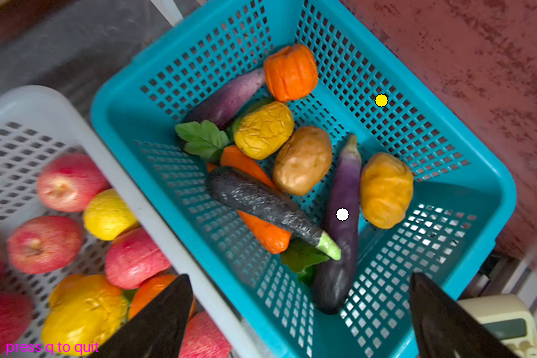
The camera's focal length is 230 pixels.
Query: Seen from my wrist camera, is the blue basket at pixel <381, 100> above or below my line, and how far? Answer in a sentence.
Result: Move 1.9 centimetres up.
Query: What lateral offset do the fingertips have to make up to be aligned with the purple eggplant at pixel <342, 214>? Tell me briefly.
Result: Probably 5.5 centimetres to the right.
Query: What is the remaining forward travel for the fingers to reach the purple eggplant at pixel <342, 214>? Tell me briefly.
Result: Looks like 15.0 centimetres.
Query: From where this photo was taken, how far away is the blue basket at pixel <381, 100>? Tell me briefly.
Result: Approximately 28.0 centimetres.
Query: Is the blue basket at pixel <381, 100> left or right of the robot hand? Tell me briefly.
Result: Right, judging by the image.
